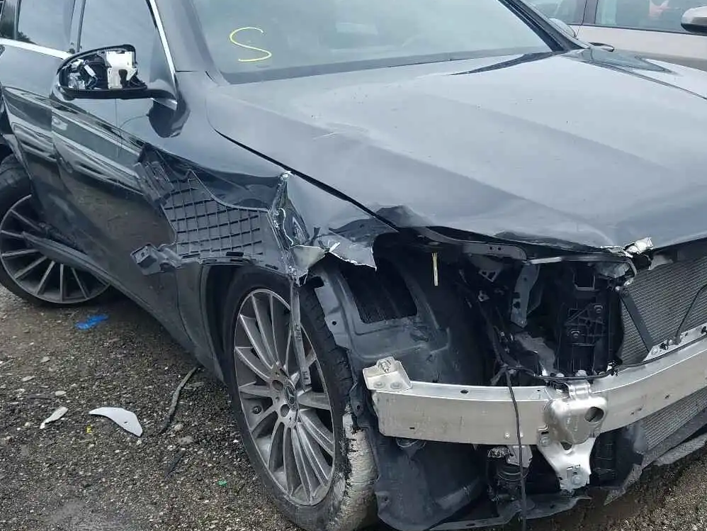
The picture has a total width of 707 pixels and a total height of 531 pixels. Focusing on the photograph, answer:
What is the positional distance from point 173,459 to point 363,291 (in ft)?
4.65

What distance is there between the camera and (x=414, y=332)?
84.9 inches

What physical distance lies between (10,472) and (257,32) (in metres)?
1.90

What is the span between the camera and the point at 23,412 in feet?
12.3

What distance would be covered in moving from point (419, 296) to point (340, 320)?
8.8 inches

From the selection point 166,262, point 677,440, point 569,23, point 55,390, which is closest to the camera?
point 677,440

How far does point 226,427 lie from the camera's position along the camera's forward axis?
3.40 meters

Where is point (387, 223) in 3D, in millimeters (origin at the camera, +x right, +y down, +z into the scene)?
(85, -102, 2041)

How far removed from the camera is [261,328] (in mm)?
2635

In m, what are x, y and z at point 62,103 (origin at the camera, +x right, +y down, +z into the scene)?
(-1.23, -0.69, 3.66)

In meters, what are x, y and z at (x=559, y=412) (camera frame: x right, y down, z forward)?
(0.50, 0.36, 1.96)

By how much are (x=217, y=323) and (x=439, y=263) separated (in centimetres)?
101

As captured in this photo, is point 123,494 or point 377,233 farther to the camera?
point 123,494

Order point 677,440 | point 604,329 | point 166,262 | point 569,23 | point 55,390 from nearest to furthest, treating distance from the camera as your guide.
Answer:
point 604,329 → point 677,440 → point 166,262 → point 55,390 → point 569,23

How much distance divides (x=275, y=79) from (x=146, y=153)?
52cm

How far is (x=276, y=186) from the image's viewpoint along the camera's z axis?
2.29 m

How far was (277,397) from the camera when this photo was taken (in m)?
2.68

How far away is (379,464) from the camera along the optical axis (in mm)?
2222

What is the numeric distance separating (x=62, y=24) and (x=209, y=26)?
135 centimetres

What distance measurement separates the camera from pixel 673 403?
219cm

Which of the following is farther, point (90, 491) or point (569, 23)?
point (569, 23)

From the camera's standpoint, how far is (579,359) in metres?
2.03

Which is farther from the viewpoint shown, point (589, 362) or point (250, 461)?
point (250, 461)
